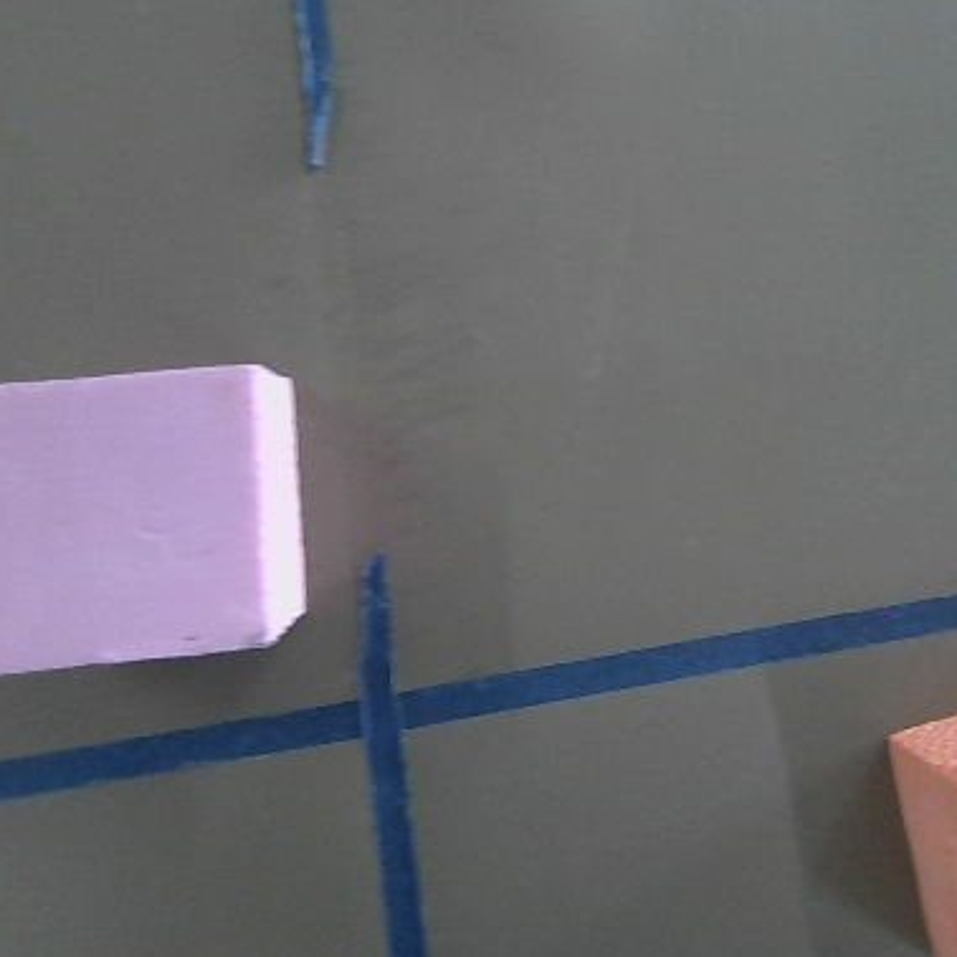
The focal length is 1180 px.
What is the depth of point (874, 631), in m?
0.33
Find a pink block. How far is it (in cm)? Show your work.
Pixel: (125, 510)
Edges: (110, 375), (134, 658)
Apparent size = √((134 - 110)² + (658 - 375)²) = 284 px
True size ≈ 5.9 cm
Distance = focal length × true size / apparent size = 1180 × 5.9 / 284 = 24.5 cm
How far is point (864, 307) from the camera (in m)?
0.33
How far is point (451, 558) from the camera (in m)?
0.31
